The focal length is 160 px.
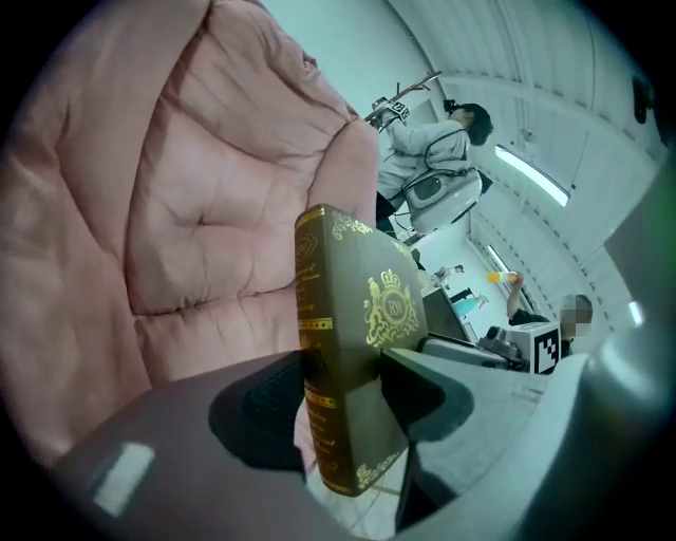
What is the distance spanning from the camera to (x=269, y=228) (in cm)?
32.4

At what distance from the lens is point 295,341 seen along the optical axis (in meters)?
0.354

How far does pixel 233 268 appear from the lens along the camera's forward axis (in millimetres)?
281

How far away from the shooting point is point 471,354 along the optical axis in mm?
123

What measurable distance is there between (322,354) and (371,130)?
1.815ft

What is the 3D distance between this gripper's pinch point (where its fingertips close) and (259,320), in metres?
0.290

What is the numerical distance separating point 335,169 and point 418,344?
0.415 metres

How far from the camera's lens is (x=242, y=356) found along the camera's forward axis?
0.278 metres

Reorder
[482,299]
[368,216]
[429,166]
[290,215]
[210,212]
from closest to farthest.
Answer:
[210,212] → [290,215] → [368,216] → [429,166] → [482,299]

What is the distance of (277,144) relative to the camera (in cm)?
23.8

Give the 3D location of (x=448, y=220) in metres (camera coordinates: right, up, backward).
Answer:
(0.515, 0.263, -0.654)

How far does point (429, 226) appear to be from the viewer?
68.1 centimetres

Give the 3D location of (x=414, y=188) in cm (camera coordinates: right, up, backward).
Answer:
(33.8, 39.7, -63.7)

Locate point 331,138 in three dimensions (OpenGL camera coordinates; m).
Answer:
(-0.024, 0.342, -0.327)

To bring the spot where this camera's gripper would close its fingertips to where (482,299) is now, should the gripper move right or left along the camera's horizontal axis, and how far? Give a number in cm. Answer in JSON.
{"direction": "right", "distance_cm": 78.4}

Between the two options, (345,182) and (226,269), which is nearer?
(226,269)

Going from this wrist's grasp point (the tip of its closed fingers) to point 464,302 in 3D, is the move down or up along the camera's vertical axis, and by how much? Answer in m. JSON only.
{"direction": "down", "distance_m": 0.099}

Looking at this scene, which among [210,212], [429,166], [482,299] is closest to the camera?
[210,212]

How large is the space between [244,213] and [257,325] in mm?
236

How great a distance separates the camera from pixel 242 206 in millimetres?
261

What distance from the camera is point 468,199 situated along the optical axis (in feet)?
1.860

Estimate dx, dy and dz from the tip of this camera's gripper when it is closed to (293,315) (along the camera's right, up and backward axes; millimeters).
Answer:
(-126, -47, -270)

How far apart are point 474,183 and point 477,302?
61.8 centimetres

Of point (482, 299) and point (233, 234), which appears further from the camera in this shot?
point (482, 299)

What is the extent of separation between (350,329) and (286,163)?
358 millimetres

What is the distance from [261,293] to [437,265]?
19.014 feet
